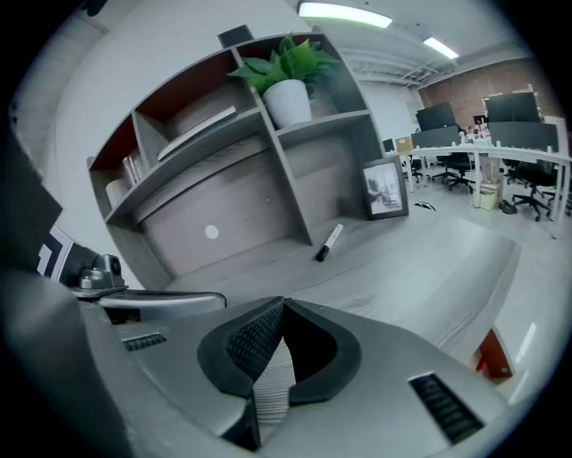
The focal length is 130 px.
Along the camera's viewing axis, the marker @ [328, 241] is 12 inches out.
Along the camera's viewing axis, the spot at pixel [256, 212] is 17 inches out.
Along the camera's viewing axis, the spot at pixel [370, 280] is 7 inches out.
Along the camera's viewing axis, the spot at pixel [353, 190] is 17 inches out.
